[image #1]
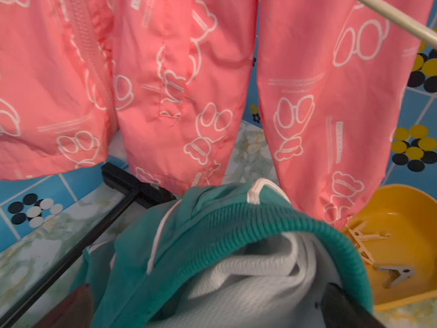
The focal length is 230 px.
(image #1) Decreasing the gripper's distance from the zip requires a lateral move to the left.
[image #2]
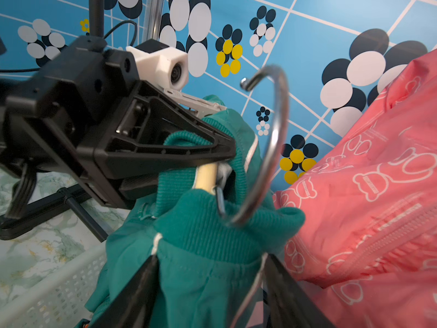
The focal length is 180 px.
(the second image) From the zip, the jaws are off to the left as seen in the photo.
